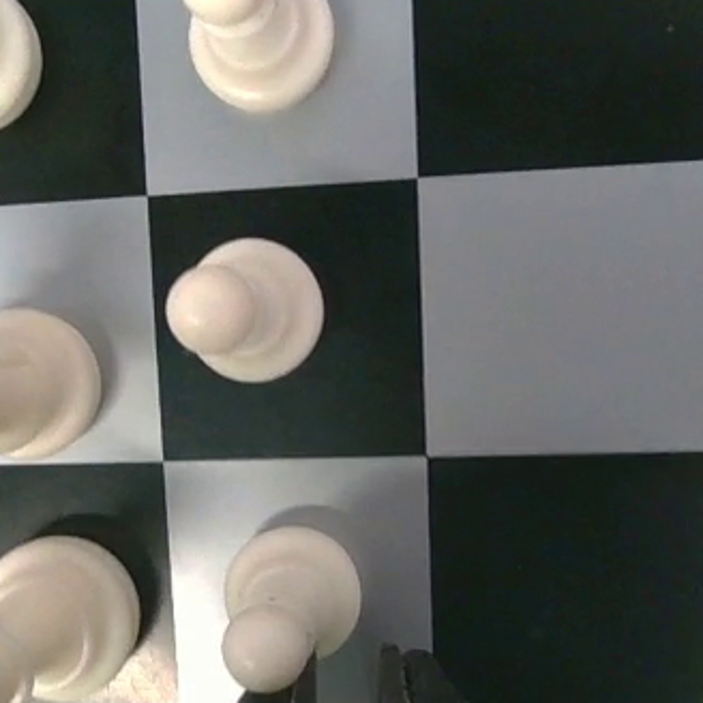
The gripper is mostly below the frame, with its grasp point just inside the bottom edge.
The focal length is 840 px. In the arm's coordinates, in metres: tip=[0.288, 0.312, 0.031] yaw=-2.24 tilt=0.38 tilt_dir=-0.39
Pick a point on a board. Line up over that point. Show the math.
Board: at (644, 181)
Spot straight below the gripper: (352, 676)
Error right in the picture ≈ 0.032 m
Error up in the picture ≈ 0.057 m
Picture right, in the arm's axes = (cos(yaw), sin(yaw)) = (cos(-2.24), sin(-2.24)) = (-0.620, -0.784)
Picture up, in the arm's axes = (-sin(yaw), cos(yaw)) = (0.784, -0.620)
Move = error right × picture right + error up × picture up = 0.032 × (-0.620, -0.784) + 0.057 × (0.784, -0.620) = (0.025, -0.060) m
Target = tip + move = (0.288, 0.312) + (0.025, -0.060) = (0.313, 0.252) m
Length of the move = √(0.025² + (-0.060)²) = 0.065 m
Lined up before the move (within 0.02 m)? 0.065 ≥ 0.02, so no
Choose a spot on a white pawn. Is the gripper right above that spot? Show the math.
White pawn: at (262, 16)
Spot straight below the gripper: (352, 676)
Error right in the picture ≈ -0.007 m
Error up in the picture ≈ 0.071 m
Picture right, in the arm's axes = (cos(yaw), sin(yaw)) = (cos(-2.24), sin(-2.24)) = (-0.620, -0.784)
Picture up, in the arm's axes = (-sin(yaw), cos(yaw)) = (0.784, -0.620)
Move = error right × picture right + error up × picture up = -0.007 × (-0.620, -0.784) + 0.071 × (0.784, -0.620) = (0.060, -0.039) m
Target = tip + move = (0.288, 0.312) + (0.060, -0.039) = (0.348, 0.273) m
Length of the move = √(0.060² + (-0.039)²) = 0.072 m
Lined up (within 0.02 m)? 0.072 ≥ 0.02, so no
